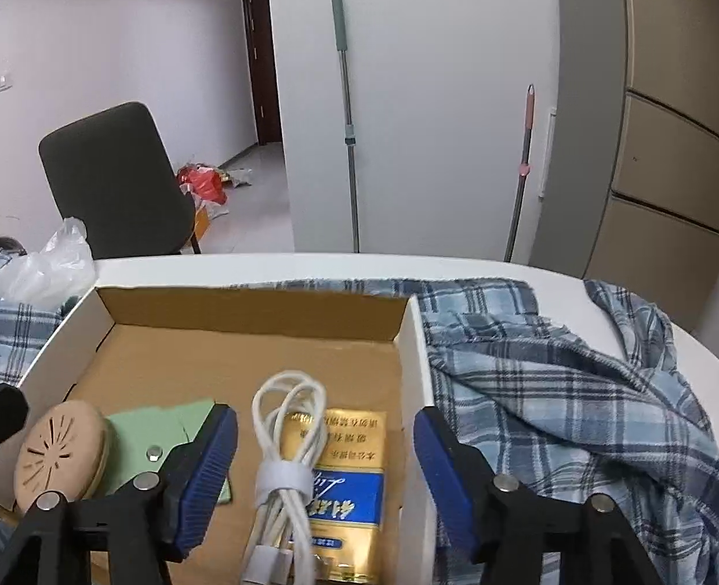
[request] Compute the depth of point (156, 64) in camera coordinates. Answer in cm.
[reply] 185.0
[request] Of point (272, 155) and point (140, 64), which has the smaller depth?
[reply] point (140, 64)
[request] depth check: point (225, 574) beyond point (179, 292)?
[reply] No.
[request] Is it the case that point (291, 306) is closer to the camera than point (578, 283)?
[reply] Yes.
